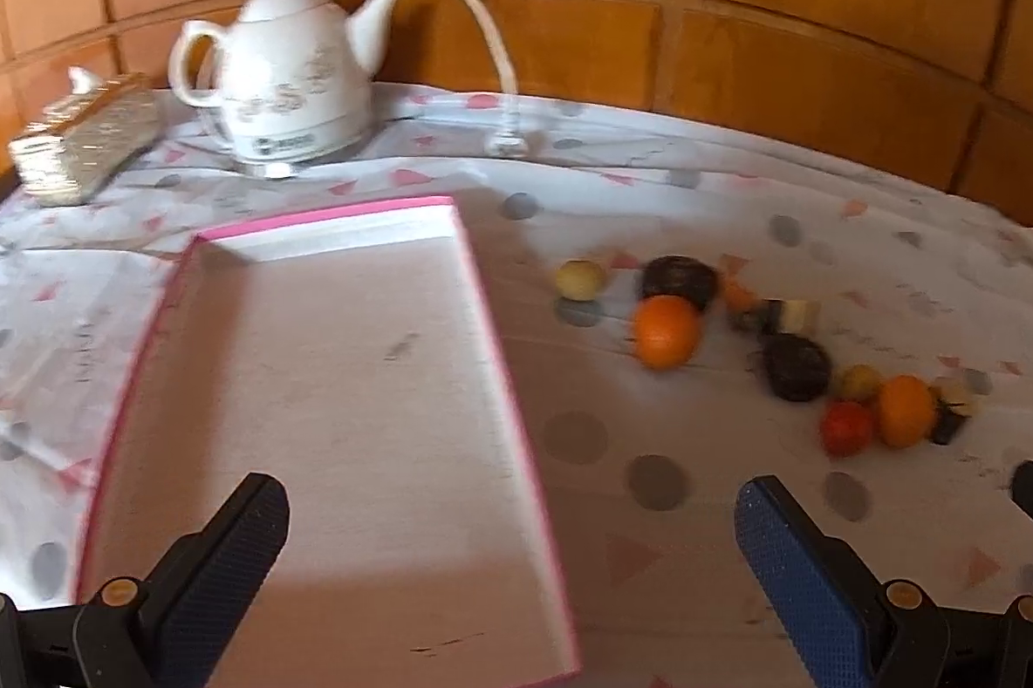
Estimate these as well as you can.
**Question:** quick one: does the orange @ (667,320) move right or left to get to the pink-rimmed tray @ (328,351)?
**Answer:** Left.

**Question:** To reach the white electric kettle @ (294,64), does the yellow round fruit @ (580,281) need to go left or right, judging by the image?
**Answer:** Left.

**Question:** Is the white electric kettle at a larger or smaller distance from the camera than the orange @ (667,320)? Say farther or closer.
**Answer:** Farther.

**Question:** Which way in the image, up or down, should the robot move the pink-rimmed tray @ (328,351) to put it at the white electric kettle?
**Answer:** Up.

